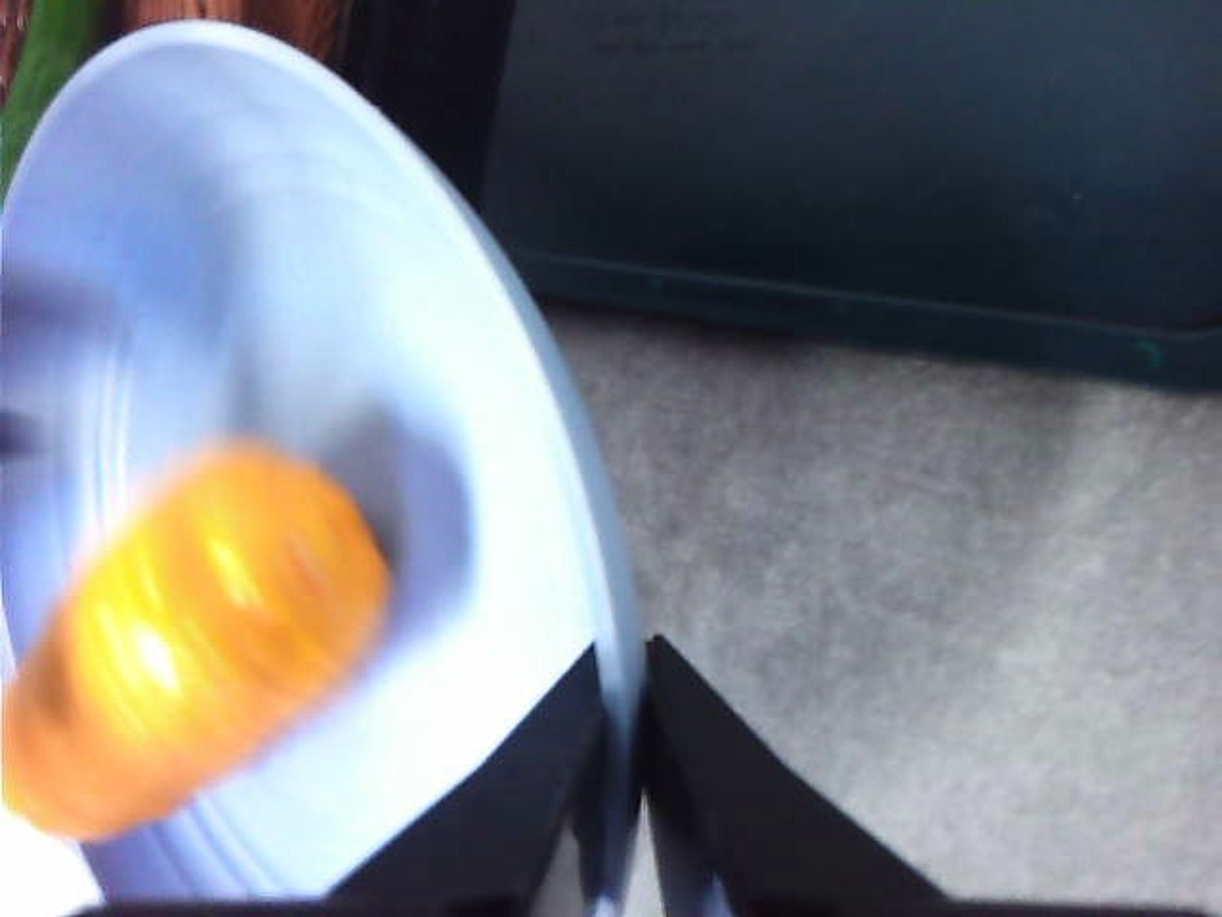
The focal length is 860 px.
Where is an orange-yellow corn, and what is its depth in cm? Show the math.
Position in the image: (191, 640)
Endpoints: (89, 561), (270, 742)
Span in pixels = √((270 − 89)² + (742 − 561)²) = 256 px
Real span ≈ 4.5 cm
Depth = focal length × real span / span in pixels = 860 × 4.5 / 256 = 15.1 cm
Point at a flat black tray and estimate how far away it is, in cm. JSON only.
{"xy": [860, 153], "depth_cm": 19.6}
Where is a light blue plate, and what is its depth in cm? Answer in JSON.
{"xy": [287, 287], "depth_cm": 15.7}
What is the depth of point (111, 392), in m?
0.196
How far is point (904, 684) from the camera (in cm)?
19.0
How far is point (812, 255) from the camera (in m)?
0.201
